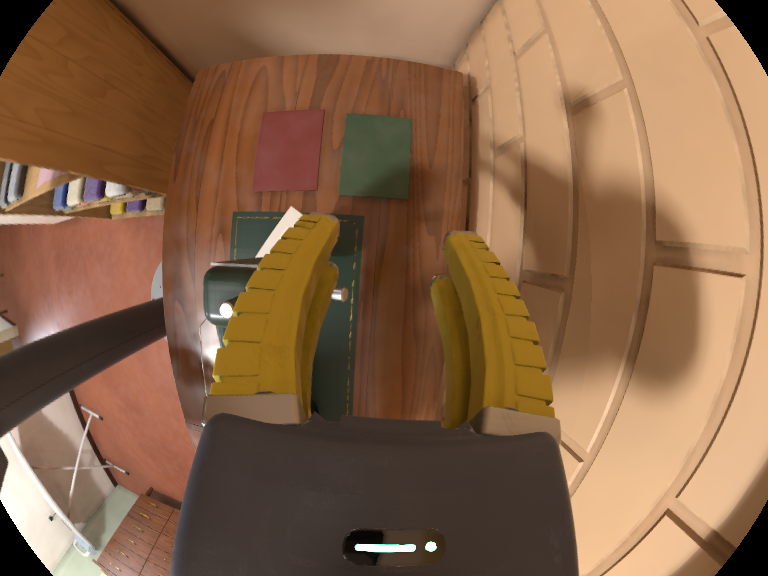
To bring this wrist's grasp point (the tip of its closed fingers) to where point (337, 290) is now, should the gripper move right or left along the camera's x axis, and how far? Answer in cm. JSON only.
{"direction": "left", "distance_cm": 3.9}

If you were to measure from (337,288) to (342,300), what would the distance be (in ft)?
0.03

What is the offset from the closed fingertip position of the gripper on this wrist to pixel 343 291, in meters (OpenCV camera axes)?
(-0.034, 0.018, 0.060)

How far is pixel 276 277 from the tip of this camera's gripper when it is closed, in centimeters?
7.1

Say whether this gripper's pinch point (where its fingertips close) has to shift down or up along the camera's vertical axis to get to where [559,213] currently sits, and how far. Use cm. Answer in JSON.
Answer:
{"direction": "up", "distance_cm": 5.7}

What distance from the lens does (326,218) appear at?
0.13 meters

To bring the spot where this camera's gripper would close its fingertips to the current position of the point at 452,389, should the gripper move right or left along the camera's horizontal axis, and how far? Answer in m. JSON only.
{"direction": "right", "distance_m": 0.026}

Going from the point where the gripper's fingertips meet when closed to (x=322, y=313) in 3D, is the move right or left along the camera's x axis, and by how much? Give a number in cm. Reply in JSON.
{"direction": "left", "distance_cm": 3.3}

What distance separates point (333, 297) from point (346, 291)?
12 millimetres

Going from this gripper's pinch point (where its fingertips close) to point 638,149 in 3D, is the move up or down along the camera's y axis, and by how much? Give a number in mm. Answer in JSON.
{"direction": "up", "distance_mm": 86}

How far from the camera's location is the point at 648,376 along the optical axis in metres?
0.10

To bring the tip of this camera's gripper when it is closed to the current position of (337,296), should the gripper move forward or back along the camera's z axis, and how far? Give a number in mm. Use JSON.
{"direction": "forward", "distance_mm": 60}

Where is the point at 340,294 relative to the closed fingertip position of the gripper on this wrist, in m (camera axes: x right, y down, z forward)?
(-0.037, 0.021, 0.059)

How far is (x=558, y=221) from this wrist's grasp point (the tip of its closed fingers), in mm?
187

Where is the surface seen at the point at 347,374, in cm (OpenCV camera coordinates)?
(-5.1, 12.1, 35.5)

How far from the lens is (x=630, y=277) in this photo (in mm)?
131

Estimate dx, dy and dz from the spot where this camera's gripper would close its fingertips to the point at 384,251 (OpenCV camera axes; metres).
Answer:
(-0.002, -0.031, 0.190)

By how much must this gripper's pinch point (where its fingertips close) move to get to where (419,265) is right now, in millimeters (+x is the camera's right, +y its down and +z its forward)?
(44, -14, 197)

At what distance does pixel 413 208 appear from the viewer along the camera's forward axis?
0.33 m
